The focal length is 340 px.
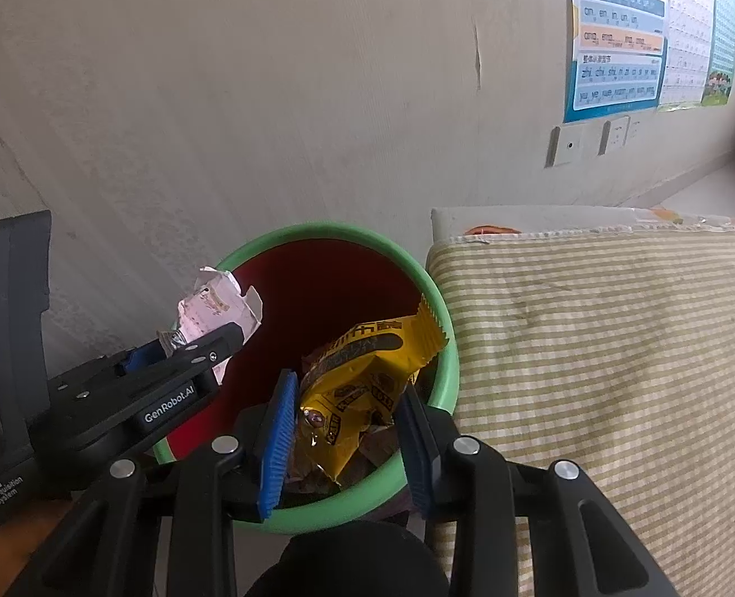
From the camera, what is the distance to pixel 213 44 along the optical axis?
25.0cm

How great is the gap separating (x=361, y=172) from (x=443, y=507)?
0.439 m

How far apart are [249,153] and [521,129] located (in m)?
0.419

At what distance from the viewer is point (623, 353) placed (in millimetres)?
209

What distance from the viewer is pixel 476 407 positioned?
0.697ft

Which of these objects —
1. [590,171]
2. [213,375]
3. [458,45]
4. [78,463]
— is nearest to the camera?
[78,463]

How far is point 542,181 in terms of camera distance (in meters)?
0.580

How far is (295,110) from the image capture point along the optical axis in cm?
34.6

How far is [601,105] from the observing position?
18.53 inches

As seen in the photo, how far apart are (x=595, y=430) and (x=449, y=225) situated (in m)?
0.217

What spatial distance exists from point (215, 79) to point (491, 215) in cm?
31.6

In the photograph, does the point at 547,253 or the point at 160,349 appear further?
the point at 547,253

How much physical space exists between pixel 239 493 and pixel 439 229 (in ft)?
0.935

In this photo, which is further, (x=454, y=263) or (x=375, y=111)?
(x=375, y=111)

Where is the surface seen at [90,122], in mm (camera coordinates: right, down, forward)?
(-299, -195, 246)

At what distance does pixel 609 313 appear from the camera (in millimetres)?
230

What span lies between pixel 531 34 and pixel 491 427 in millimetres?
500

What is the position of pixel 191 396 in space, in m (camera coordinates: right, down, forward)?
(-0.071, 0.040, 0.122)

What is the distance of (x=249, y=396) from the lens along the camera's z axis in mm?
364

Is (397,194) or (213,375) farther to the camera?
(397,194)

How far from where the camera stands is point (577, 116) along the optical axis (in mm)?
479

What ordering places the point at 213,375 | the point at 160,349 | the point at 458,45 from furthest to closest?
1. the point at 458,45
2. the point at 160,349
3. the point at 213,375

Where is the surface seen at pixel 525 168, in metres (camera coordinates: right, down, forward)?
(0.287, -0.231, 0.540)
